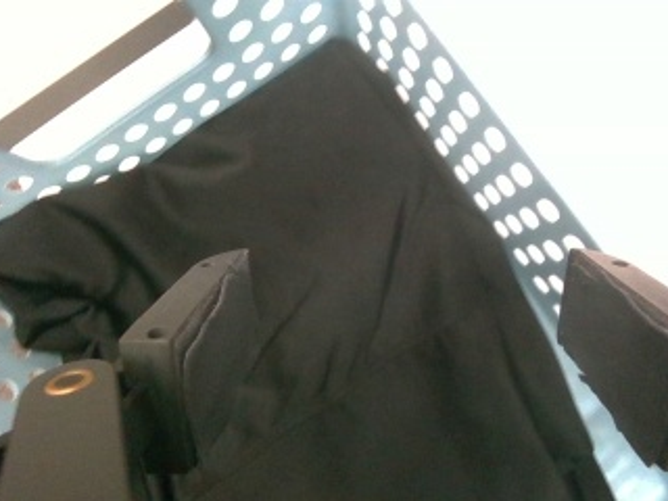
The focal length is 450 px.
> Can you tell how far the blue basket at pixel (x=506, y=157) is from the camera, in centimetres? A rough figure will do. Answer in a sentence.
The z-distance from the camera to the blue basket at pixel (x=506, y=157) is 16cm.
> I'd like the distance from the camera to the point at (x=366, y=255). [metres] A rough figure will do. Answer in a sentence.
The point at (x=366, y=255) is at a depth of 0.21m.
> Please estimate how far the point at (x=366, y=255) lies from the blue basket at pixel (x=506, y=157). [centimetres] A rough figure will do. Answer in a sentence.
The blue basket at pixel (x=506, y=157) lies at a distance from the point at (x=366, y=255) of about 8cm.
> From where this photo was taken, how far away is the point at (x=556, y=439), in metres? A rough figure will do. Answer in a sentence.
The point at (x=556, y=439) has a depth from the camera of 0.20m.
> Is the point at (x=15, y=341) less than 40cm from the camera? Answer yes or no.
yes
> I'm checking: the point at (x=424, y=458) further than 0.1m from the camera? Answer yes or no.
yes
